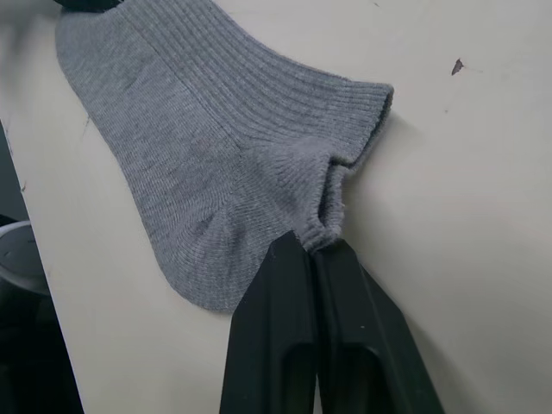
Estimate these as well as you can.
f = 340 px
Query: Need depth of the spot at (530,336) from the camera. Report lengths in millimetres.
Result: around 78mm
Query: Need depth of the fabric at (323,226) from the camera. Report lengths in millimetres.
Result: around 85mm
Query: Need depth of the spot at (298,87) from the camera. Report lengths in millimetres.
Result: around 115mm
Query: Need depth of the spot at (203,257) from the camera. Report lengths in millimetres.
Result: around 101mm
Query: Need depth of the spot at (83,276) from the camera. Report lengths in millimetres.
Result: around 119mm
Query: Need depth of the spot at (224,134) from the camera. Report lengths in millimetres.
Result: around 117mm
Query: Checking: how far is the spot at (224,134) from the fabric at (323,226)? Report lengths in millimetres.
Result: around 53mm
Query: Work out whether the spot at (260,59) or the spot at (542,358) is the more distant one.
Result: the spot at (260,59)
